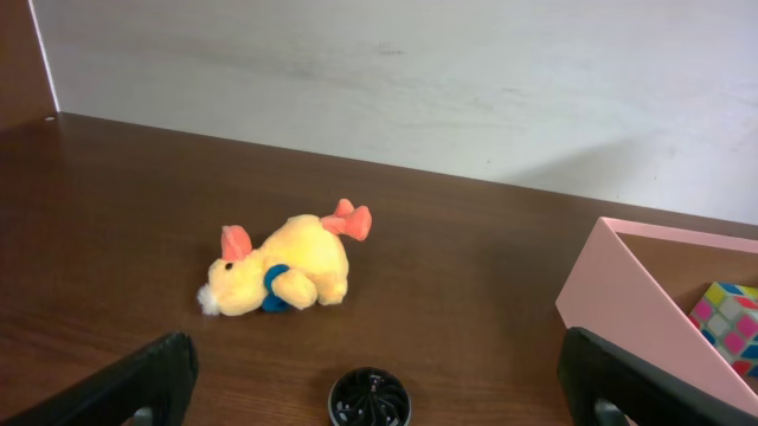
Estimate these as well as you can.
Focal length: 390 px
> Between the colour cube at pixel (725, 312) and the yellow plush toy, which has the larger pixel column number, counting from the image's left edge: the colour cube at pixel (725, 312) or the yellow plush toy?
the colour cube
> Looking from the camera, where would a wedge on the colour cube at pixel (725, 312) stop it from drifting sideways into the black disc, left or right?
left
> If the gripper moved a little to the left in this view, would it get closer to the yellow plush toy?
yes
